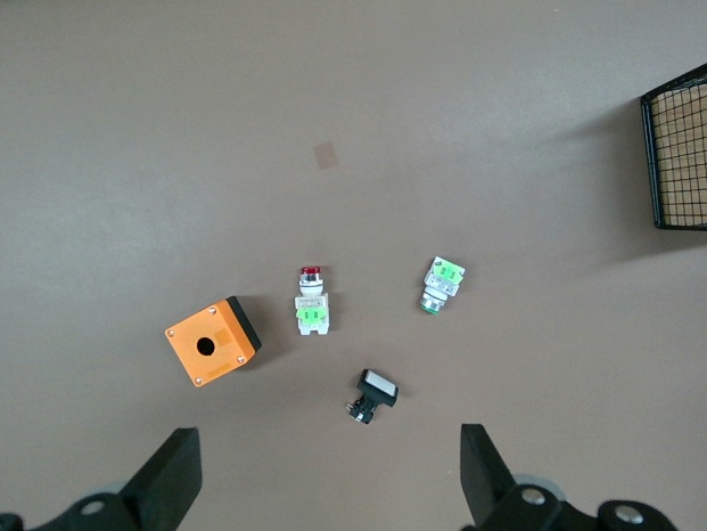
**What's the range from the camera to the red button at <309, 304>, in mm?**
~530 millimetres.

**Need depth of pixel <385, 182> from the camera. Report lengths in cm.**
~53.6 centimetres.

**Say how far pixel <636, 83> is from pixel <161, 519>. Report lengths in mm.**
~608 millimetres.

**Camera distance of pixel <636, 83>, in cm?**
~50.3 centimetres.

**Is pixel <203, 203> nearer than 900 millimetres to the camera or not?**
Yes.

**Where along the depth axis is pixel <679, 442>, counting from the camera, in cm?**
~54.5 centimetres.

